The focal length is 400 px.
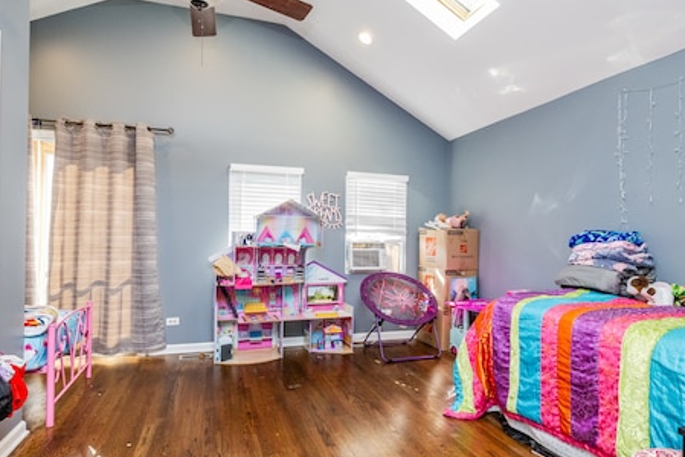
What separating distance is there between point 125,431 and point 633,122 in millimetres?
3961

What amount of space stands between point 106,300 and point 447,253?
3.37 metres

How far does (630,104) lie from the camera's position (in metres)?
2.91

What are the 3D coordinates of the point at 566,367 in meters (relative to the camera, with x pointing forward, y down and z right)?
(2.12, 0.74, 1.19)

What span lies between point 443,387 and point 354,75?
345 cm

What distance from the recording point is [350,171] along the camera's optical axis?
183 inches

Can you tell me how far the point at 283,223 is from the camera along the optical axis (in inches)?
164

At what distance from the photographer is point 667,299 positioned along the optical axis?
2434 millimetres

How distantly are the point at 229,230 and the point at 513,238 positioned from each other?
9.43 feet

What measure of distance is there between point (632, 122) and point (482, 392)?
86.0 inches

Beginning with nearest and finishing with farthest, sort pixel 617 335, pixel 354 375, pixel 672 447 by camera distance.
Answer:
pixel 672 447, pixel 617 335, pixel 354 375

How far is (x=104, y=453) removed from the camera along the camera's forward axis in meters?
2.18

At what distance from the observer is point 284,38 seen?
4.49m

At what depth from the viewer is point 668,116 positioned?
268 centimetres

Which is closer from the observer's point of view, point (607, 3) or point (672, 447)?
point (672, 447)

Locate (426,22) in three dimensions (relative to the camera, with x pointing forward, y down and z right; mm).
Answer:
(3362, -1689, 689)

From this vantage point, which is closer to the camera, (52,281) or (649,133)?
(649,133)

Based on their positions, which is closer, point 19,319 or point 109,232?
point 19,319

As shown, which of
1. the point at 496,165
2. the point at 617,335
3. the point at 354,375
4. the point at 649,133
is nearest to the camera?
the point at 617,335

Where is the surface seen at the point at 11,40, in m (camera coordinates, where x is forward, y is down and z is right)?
(2.23, -1.01, -1.79)

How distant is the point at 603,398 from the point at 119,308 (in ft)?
12.5

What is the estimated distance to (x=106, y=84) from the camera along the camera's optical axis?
3955 mm

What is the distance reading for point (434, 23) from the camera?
3335mm
